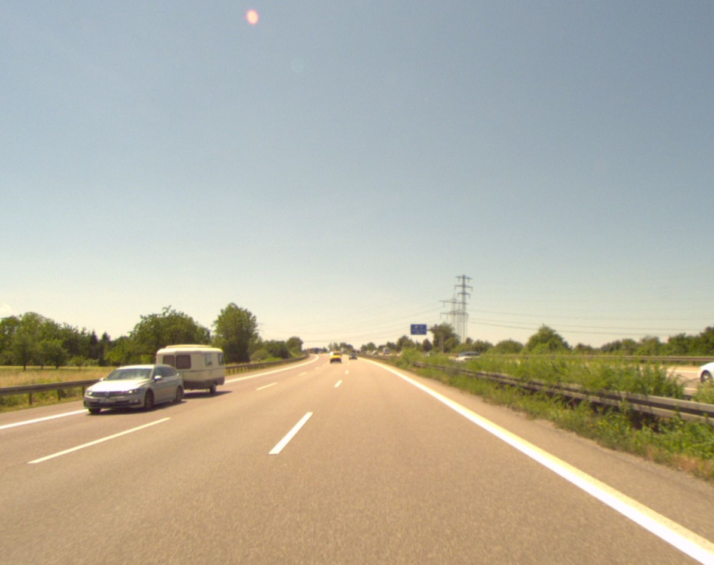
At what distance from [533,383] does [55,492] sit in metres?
11.7

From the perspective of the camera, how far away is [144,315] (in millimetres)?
68678

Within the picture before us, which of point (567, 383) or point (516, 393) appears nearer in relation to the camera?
point (567, 383)

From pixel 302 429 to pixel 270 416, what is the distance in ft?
10.1

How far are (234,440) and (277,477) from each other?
12.1 ft

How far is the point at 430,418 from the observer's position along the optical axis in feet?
43.1

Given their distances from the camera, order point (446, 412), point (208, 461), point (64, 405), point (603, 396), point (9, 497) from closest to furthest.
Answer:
point (9, 497), point (208, 461), point (603, 396), point (446, 412), point (64, 405)

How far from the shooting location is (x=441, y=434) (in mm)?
10334

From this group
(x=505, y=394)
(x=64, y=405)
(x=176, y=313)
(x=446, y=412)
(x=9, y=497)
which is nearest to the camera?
(x=9, y=497)

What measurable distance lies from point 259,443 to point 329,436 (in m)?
1.41

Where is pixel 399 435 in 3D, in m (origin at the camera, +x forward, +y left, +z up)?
(10.41, -0.84, -3.02)

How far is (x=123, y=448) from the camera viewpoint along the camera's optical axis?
402 inches

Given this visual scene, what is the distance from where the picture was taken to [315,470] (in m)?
7.48

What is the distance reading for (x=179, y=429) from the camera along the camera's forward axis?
1250 cm

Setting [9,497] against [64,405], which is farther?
[64,405]

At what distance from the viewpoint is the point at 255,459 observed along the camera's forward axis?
27.9 ft

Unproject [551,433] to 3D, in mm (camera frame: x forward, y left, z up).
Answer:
(10135, -3790, -2921)

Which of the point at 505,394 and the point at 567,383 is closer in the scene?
the point at 567,383

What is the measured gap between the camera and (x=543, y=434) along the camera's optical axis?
9.95 metres

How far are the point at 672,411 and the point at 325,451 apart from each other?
556 cm

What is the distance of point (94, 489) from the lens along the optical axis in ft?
22.9

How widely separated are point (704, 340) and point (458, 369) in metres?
26.4

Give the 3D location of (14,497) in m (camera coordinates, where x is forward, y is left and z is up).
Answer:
(6.69, 4.34, -2.72)
